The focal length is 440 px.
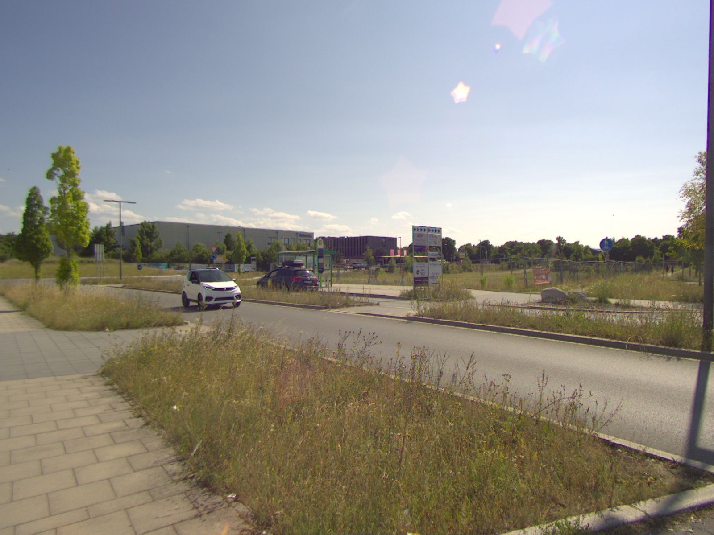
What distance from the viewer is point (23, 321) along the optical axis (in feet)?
39.6

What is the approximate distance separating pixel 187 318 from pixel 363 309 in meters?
5.25

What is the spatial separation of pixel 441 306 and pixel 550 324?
300cm

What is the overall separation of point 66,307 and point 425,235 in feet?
50.5

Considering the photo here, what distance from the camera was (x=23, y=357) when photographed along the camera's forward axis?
24.3 ft

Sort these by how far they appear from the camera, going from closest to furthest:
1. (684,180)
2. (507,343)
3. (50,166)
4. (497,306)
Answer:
(507,343) → (497,306) → (50,166) → (684,180)

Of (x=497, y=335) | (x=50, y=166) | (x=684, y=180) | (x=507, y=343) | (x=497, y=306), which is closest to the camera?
(x=507, y=343)

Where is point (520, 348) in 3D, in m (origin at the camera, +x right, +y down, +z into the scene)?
(2.91, 1.39, 7.74)

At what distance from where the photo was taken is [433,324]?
35.6 feet

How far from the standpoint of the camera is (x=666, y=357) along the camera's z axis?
272 inches

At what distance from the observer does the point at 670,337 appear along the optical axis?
298 inches

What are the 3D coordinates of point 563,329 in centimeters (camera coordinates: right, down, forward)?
(431, 125, 901)

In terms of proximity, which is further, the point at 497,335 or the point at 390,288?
the point at 390,288

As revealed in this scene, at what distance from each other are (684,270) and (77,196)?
54.2 m

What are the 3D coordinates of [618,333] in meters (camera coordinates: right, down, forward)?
(4.94, 1.20, 8.16)

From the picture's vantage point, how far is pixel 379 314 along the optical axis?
42.3 feet

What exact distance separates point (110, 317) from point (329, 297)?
689 centimetres

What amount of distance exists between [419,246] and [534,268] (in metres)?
8.57

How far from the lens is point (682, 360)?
6630mm

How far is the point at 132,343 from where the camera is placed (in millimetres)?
7367

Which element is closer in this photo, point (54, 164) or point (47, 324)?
point (47, 324)

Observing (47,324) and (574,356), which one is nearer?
(574,356)

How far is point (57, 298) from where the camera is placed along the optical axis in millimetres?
14208
